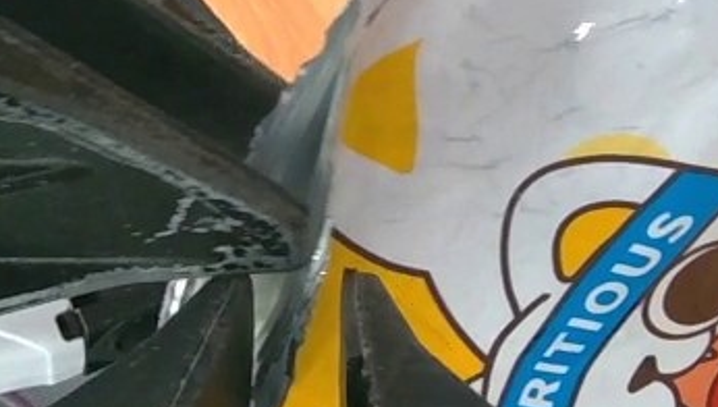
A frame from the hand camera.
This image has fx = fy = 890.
> How far off is the surface at (x=345, y=15) from whoever took this picture? Use cm.
13.9
> So how far away from us is the surface at (x=401, y=154) in this picture? Use cm.
15.9
> Give me the range from the camera to the surface at (x=372, y=52). Use cm.
14.7
> What is the distance between the camera and the surface at (x=237, y=23)? Use cm.
53.1
> How far away does the surface at (x=712, y=144) sit from the point where this was shot? Use cm.
17.4
> What's the distance from my viewpoint to the surface at (x=399, y=351)? Use cm.
10.3
